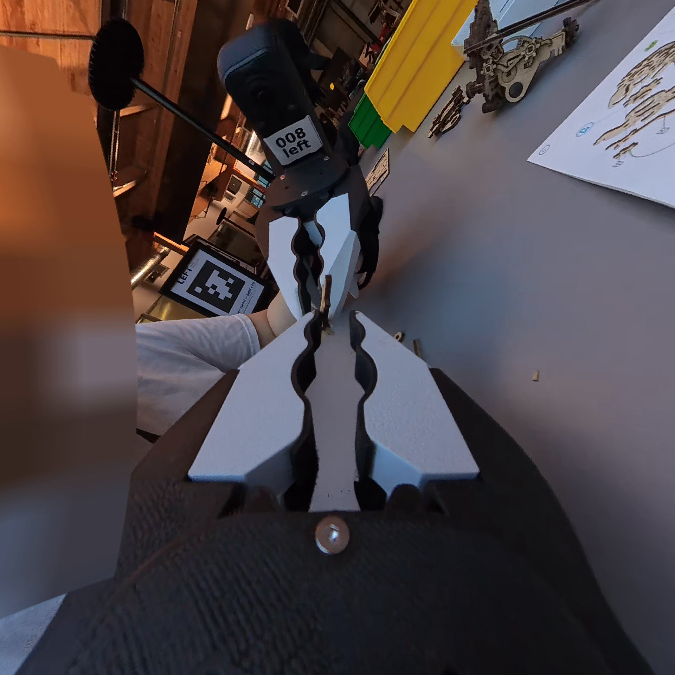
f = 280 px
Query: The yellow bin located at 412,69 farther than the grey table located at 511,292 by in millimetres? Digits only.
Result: 274
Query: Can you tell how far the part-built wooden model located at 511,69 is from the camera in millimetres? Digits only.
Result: 229
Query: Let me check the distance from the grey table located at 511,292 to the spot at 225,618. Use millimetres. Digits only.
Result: 173
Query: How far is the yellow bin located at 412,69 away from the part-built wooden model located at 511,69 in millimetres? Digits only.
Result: 277
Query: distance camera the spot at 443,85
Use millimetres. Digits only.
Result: 445
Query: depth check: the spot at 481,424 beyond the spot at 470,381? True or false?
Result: false
